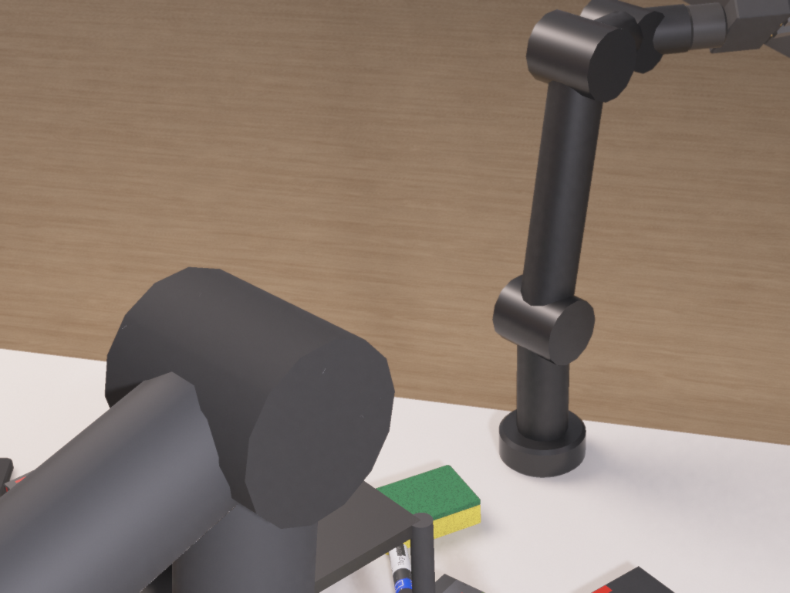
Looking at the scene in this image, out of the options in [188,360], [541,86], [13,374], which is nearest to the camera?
[188,360]

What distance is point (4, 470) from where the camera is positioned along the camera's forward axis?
63.04 inches

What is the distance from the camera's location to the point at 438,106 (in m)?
4.482

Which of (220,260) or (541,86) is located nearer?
(220,260)

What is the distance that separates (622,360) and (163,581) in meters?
2.291

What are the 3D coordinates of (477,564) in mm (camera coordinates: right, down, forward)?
(78, 255, 1462)

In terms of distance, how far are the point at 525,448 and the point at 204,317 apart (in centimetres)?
87.2

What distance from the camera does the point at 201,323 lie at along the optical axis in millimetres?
730

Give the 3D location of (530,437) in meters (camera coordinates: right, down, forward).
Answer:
(0.139, 0.144, 1.573)

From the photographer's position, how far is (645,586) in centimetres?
138.7

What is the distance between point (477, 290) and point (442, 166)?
0.673m

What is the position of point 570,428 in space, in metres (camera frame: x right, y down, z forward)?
(0.182, 0.137, 1.587)

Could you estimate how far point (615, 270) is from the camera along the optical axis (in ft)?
11.855

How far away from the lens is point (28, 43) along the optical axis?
5.060 metres

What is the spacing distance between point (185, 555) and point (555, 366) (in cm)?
80.7

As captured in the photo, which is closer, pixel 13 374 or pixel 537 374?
pixel 537 374

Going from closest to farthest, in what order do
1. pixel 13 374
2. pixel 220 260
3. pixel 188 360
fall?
pixel 188 360
pixel 13 374
pixel 220 260

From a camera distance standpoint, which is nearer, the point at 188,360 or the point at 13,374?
the point at 188,360

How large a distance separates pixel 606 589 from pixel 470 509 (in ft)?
0.566

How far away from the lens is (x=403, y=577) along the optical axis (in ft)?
4.670

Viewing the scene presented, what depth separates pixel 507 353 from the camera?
3322 millimetres

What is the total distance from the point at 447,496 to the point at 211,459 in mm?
824

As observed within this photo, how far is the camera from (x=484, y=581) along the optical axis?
1.442 meters
